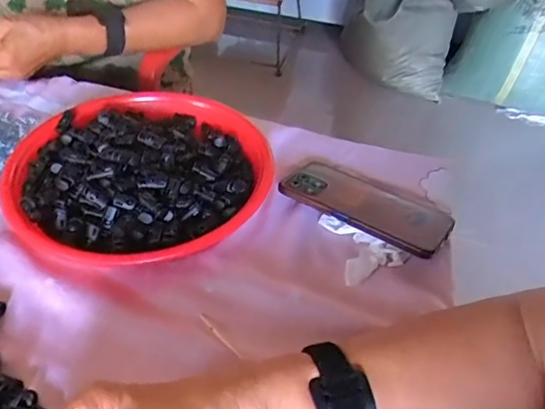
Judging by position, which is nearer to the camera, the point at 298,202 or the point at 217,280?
the point at 217,280

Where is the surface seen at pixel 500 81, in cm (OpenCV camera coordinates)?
(76.1, -41.0, 161.4)

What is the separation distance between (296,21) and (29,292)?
183.9cm

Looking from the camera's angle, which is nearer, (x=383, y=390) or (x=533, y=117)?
(x=383, y=390)

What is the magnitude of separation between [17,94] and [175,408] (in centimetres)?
50.3

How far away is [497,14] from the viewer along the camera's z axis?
1.337 meters

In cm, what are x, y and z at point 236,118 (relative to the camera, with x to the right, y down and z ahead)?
(-4.1, -9.8, 55.1)

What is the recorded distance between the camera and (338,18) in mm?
1972

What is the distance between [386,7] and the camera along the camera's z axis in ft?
5.060

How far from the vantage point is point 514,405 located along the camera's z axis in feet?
0.994

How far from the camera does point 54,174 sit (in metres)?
0.463

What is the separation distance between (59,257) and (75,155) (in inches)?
4.36

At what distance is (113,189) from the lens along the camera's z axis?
1.426 ft

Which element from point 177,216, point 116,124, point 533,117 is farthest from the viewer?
point 533,117

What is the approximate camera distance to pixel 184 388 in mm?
274

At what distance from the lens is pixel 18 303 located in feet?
1.267

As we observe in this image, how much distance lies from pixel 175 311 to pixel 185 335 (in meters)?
0.033

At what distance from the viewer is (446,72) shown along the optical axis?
1.618 meters

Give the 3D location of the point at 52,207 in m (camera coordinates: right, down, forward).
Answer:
(-0.196, 0.003, 0.431)

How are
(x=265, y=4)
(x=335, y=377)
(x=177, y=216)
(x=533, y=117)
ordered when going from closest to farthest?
(x=335, y=377)
(x=177, y=216)
(x=533, y=117)
(x=265, y=4)

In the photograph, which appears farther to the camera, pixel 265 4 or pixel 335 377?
pixel 265 4

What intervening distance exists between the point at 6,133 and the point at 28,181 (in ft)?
0.352

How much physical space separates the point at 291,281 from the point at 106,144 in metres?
0.220
